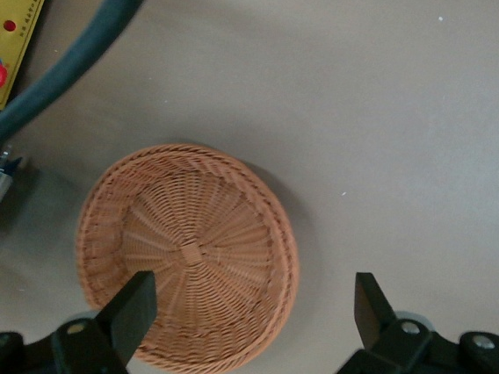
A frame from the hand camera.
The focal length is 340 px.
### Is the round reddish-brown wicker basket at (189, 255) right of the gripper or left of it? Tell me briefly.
Left!

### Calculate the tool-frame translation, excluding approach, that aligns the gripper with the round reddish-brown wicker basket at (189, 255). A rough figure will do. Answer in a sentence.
It's 4 in to the left and 4 in down in the gripper's frame.

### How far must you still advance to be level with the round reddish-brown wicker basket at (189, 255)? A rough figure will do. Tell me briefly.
Close to 11 in.

